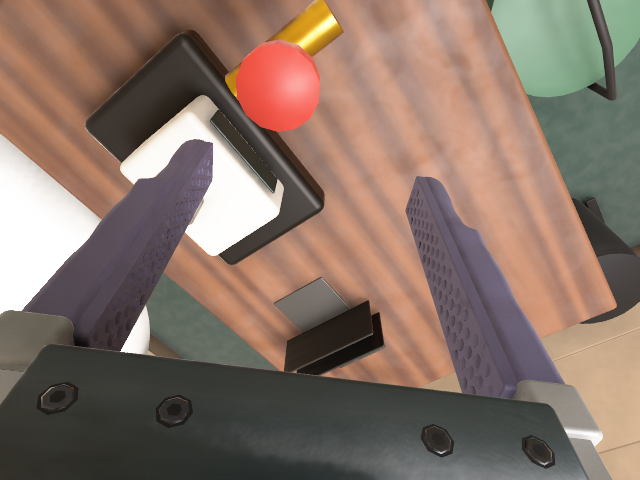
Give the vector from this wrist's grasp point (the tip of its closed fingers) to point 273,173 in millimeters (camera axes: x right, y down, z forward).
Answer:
(-37, -31, 181)

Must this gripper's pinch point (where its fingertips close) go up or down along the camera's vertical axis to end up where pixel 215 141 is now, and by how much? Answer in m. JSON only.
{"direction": "up", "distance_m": 0.043}

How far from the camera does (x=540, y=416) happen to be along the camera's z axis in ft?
0.211

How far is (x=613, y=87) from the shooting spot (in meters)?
0.789

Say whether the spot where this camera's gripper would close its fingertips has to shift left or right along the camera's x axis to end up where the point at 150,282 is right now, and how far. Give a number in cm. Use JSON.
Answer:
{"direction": "left", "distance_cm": 4.1}

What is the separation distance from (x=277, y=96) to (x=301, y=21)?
108 mm

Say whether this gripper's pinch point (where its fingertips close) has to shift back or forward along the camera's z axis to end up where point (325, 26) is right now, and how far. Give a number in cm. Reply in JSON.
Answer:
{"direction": "forward", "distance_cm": 5.1}

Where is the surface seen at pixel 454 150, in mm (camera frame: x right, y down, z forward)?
(122, -81, 370)

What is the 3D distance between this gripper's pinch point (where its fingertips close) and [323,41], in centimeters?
10.1

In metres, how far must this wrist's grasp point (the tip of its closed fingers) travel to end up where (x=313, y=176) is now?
0.223

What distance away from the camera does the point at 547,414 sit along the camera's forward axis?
65mm

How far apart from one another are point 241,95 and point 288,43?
0.079 ft

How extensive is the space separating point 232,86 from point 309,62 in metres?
0.111

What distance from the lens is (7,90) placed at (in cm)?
34.7

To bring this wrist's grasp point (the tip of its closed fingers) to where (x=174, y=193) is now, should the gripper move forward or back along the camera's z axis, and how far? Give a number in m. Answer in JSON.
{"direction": "back", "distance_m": 0.044}

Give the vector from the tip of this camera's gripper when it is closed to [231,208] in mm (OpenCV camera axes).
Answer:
(-65, 1, 143)

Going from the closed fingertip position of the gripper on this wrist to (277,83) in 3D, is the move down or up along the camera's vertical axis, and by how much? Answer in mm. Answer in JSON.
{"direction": "up", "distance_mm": 27}

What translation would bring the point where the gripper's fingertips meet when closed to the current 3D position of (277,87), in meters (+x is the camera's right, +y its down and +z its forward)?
(-0.012, -0.026, -0.030)

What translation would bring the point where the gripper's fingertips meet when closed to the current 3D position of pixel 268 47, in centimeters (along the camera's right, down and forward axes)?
(-1.5, -3.9, -3.0)

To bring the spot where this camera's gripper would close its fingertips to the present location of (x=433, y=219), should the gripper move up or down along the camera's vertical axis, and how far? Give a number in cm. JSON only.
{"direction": "down", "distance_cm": 1.8}
